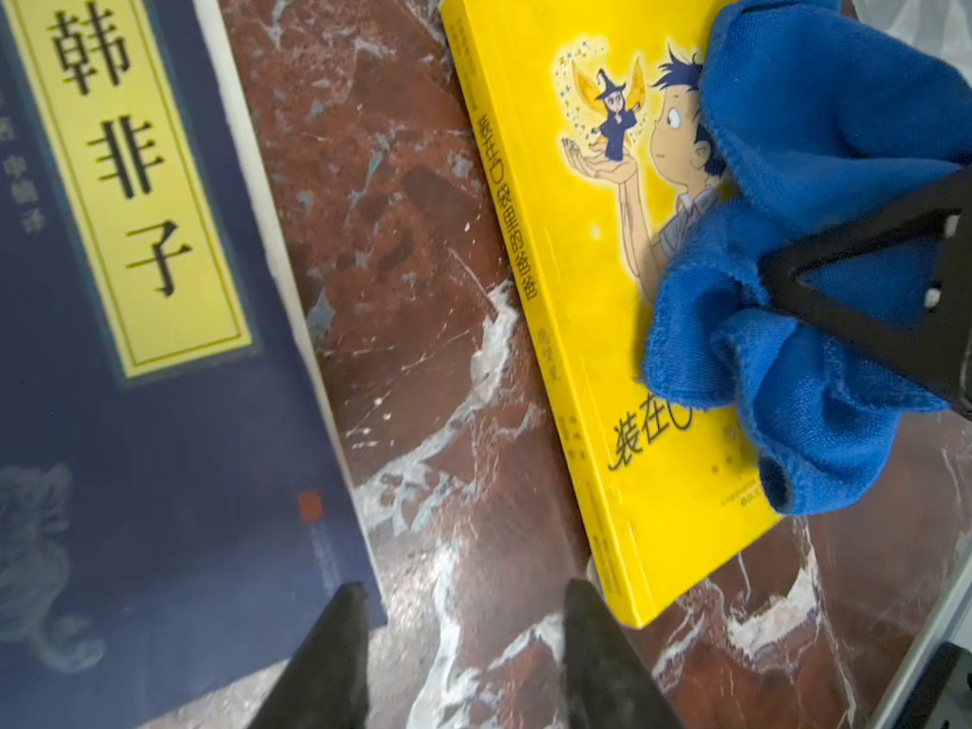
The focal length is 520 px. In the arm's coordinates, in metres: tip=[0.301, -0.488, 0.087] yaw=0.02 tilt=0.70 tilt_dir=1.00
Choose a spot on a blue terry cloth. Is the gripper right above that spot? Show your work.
Blue terry cloth: pixel (839, 118)
Where the gripper would land: (365, 507)
Offset right in the image ≈ 0.192 m
Offset up in the image ≈ 0.139 m
Image right, in the arm's axes = (cos(yaw), sin(yaw)) = (cos(0.02), sin(0.02)) = (1.000, 0.020)
Image up, in the arm's axes = (-sin(yaw), cos(yaw)) = (-0.020, 1.000)
Move = offset right × image right + offset up × image up = 0.192 × (1.000, 0.020) + 0.139 × (-0.020, 1.000) = (0.189, 0.143) m
Goal = tip + move = (0.301, -0.488) + (0.189, 0.143) = (0.490, -0.345) m
Length of the move = √(0.189² + 0.143²) = 0.237 m
Lined up (within 0.02 m)? 0.237 ≥ 0.02, so no
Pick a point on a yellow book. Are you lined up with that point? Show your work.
Yellow book: pixel (578, 44)
Where the gripper would land: (365, 507)
Offset right in the image ≈ 0.069 m
Offset up in the image ≈ 0.149 m
Image right, in the arm's axes = (cos(yaw), sin(yaw)) = (cos(0.02), sin(0.02)) = (1.000, 0.020)
Image up, in the arm's axes = (-sin(yaw), cos(yaw)) = (-0.020, 1.000)
Move = offset right × image right + offset up × image up = 0.069 × (1.000, 0.020) + 0.149 × (-0.020, 1.000) = (0.066, 0.150) m
Goal = tip + move = (0.301, -0.488) + (0.066, 0.150) = (0.367, -0.338) m
Length of the move = √(0.066² + 0.150²) = 0.164 m
Lined up (within 0.02 m)? 0.164 ≥ 0.02, so no
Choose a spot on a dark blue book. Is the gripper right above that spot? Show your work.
Dark blue book: pixel (47, 527)
Where the gripper would land: (365, 507)
Offset right in the image ≈ -0.079 m
Offset up in the image ≈ 0.006 m (measured parallel to the ground, though from here the point appears below the landing spot)
Image right, in the arm's axes = (cos(yaw), sin(yaw)) = (cos(0.02), sin(0.02)) = (1.000, 0.020)
Image up, in the arm's axes = (-sin(yaw), cos(yaw)) = (-0.020, 1.000)
Move = offset right × image right + offset up × image up = -0.079 × (1.000, 0.020) + 0.006 × (-0.020, 1.000) = (-0.079, 0.004) m
Goal = tip + move = (0.301, -0.488) + (-0.079, 0.004) = (0.222, -0.484) m
Length of the move = √((-0.079)² + 0.004²) = 0.079 m
Lined up (within 0.02 m)? 0.079 ≥ 0.02, so no
